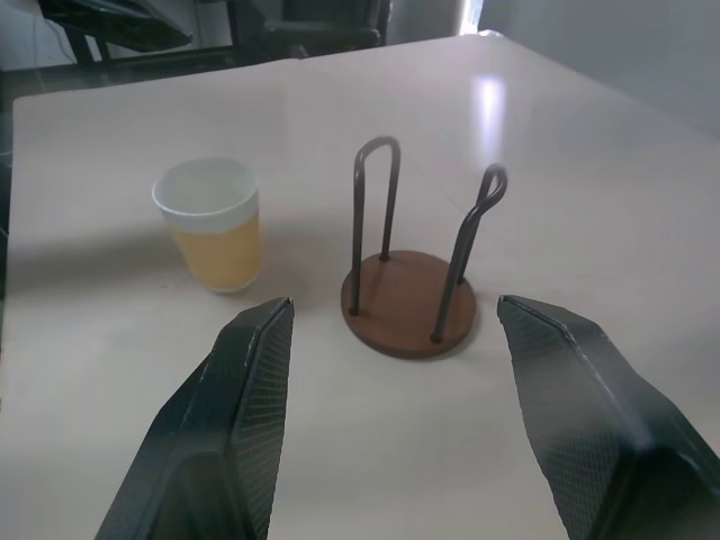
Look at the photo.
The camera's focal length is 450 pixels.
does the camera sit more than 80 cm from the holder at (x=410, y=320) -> Nope.
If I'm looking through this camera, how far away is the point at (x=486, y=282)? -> 36.0 cm.
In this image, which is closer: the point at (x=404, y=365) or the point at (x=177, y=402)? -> The point at (x=177, y=402).
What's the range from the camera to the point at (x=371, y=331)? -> 31.9 cm.
